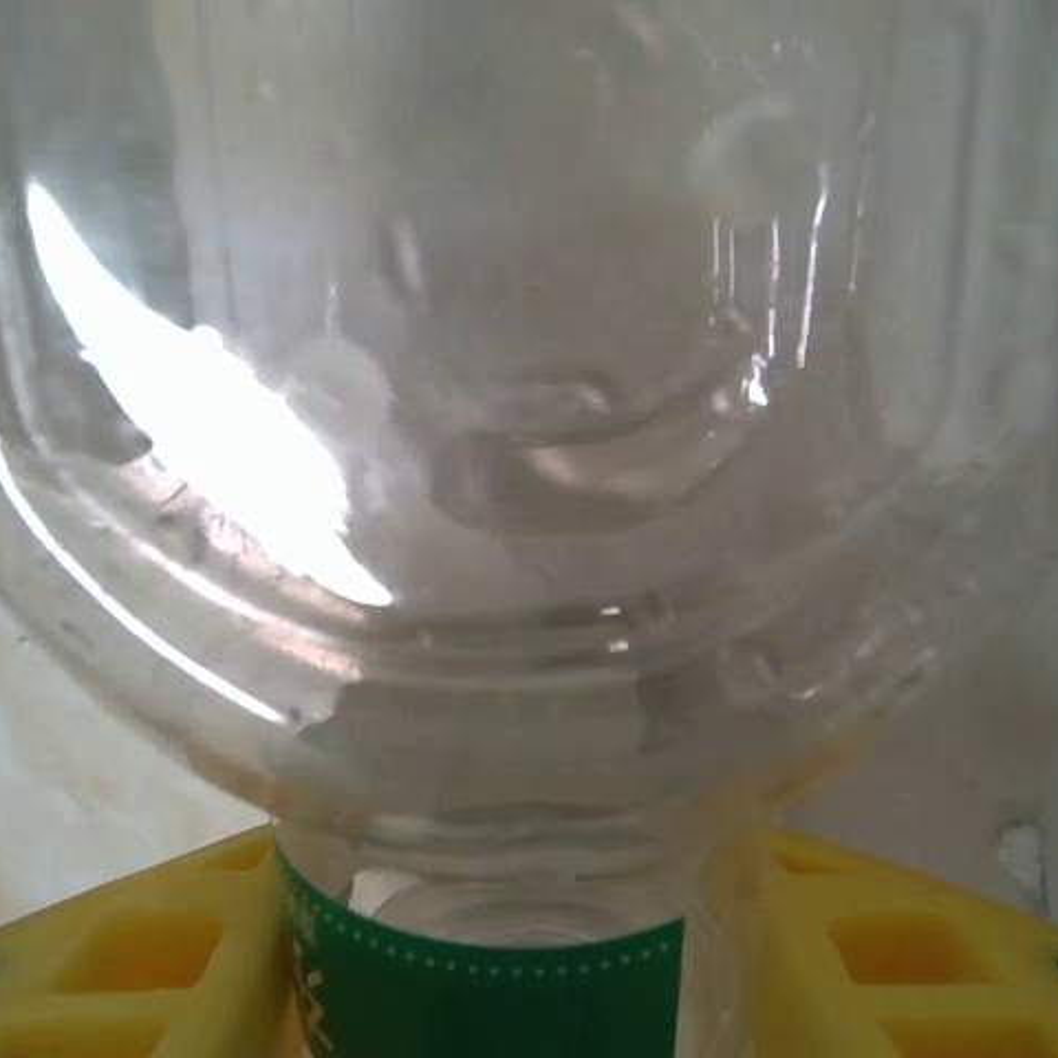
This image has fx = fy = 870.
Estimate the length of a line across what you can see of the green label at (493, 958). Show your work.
True size ≈ 2.9 cm
Endpoints: (296, 958), (679, 958)
Apparent size = 679 − 296 = 383 px
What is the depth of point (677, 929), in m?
0.060
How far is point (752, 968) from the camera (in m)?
0.072
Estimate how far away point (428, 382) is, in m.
0.094
